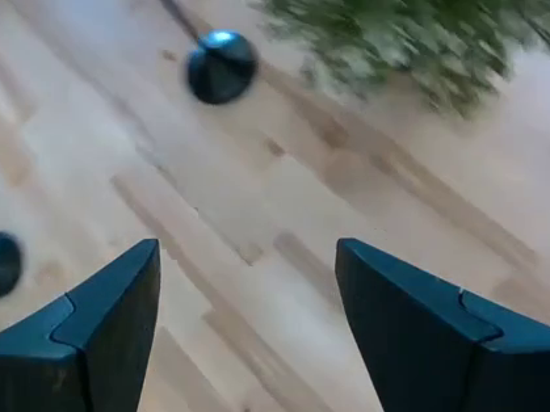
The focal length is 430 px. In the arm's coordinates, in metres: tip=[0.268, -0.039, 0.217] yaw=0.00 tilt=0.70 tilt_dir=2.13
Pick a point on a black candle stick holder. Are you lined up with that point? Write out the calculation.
Black candle stick holder: pixel (223, 58)
Where the gripper would land if it went straight down: (359, 279)
Gap right in the image: about -0.099 m
Gap up in the image: about 0.189 m
Image right, in the arm's axes = (cos(yaw), sin(yaw)) = (cos(0.00), sin(0.00)) = (1.000, 0.000)
Image up, in the arm's axes = (-sin(yaw), cos(yaw)) = (0.000, 1.000)
Move = gap right * image right + gap up * image up = -0.099 * (1.000, 0.000) + 0.189 * (0.000, 1.000) = (-0.099, 0.189) m
Goal = tip + move = (0.268, -0.039) + (-0.099, 0.189) = (0.169, 0.150) m
Distance to move = sqrt((-0.099)^2 + 0.189^2) = 0.213 m
Lined up (within 0.02 m)? 0.213 >= 0.02, so no
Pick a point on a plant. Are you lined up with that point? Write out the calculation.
Plant: pixel (431, 16)
Where the gripper would land if it went straight down: (359, 279)
Gap right in the image: about 0.053 m
Gap up in the image: about 0.110 m
Image right, in the arm's axes = (cos(yaw), sin(yaw)) = (cos(0.00), sin(0.00)) = (1.000, 0.000)
Image up, in the arm's axes = (-sin(yaw), cos(yaw)) = (0.000, 1.000)
Move = gap right * image right + gap up * image up = 0.053 * (1.000, 0.000) + 0.110 * (0.000, 1.000) = (0.053, 0.110) m
Goal = tip + move = (0.268, -0.039) + (0.053, 0.110) = (0.321, 0.071) m
Distance to move = sqrt(0.053^2 + 0.110^2) = 0.122 m
Lined up (within 0.02 m)? 0.122 >= 0.02, so no
